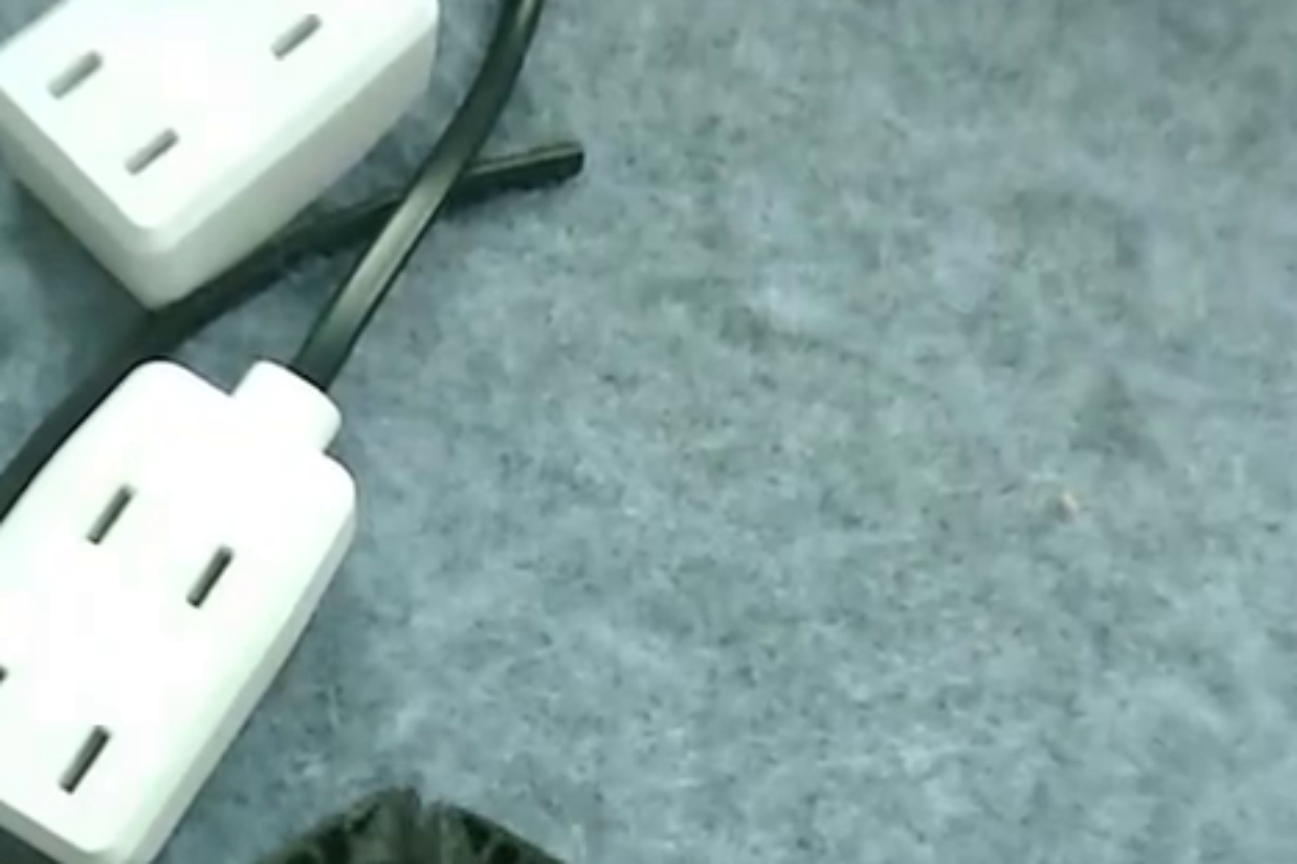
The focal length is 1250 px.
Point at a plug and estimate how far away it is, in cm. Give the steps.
Pixel: (95, 659)
Endpoints: (9, 513), (267, 682)
Apparent span = √((267 − 9)² + (682 − 513)²) = 308 px
Actual span ≈ 3.1 cm
Depth = focal length × actual span ÷ apparent span = 1250 × 3.1 ÷ 308 = 12.6 cm
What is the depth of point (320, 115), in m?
0.143
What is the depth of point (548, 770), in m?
0.148
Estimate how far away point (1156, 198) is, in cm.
18.3
